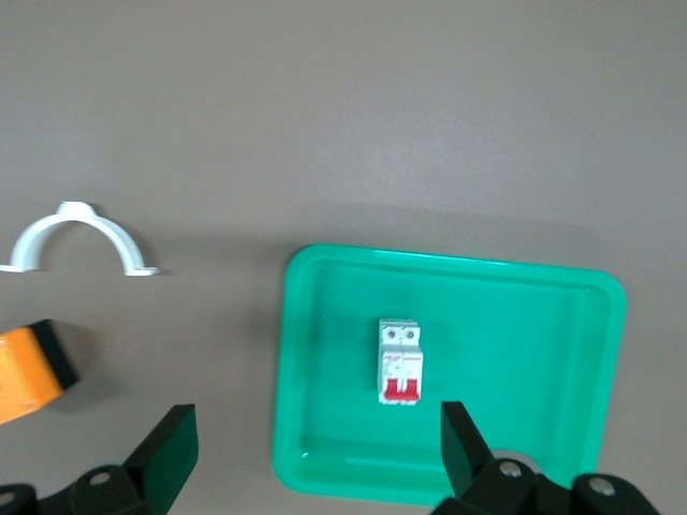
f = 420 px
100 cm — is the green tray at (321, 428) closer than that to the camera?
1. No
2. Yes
2. Yes
